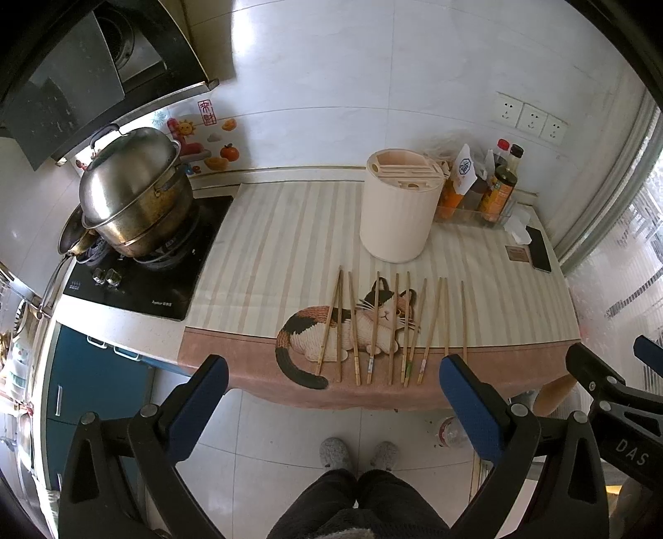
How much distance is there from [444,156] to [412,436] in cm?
115.3

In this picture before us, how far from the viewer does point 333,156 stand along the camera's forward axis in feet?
2.132

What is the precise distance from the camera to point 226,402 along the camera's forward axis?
1103 millimetres

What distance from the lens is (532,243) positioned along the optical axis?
573 millimetres

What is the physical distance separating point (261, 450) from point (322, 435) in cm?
30.7

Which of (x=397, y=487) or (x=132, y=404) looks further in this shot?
(x=132, y=404)

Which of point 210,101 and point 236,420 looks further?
point 236,420

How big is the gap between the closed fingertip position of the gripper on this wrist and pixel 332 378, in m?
0.337

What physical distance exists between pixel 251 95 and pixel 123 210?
1.329 feet

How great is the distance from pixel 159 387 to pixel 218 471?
1.937 feet

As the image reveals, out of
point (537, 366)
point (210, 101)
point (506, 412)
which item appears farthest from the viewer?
point (210, 101)

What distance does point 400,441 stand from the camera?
0.997 metres

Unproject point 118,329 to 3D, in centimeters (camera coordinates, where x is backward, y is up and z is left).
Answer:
(-48.6, -12.8, 56.6)

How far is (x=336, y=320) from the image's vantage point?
0.494 meters

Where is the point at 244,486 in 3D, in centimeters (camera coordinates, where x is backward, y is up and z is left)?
(-87.7, -98.7, 42.9)

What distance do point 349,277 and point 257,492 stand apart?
1.136 m

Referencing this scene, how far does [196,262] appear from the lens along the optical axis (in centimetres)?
57.6

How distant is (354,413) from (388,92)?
4.023 ft

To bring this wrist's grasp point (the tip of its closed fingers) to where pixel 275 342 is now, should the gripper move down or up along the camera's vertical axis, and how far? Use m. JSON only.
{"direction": "down", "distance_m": 0.083}

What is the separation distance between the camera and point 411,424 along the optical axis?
1039mm

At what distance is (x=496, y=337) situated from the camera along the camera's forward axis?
17.90 inches

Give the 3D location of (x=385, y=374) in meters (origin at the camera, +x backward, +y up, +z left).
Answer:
(-0.437, -0.169, -0.096)

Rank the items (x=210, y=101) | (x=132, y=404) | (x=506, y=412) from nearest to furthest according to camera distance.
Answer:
(x=506, y=412), (x=210, y=101), (x=132, y=404)

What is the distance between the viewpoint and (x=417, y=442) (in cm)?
98.9

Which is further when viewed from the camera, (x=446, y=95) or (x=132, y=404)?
(x=132, y=404)

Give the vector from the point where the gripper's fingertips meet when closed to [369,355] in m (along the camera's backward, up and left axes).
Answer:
(-0.326, -0.102, -0.067)

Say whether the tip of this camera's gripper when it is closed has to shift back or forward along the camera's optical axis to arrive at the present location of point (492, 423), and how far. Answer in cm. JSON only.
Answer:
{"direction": "back", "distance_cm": 6.6}
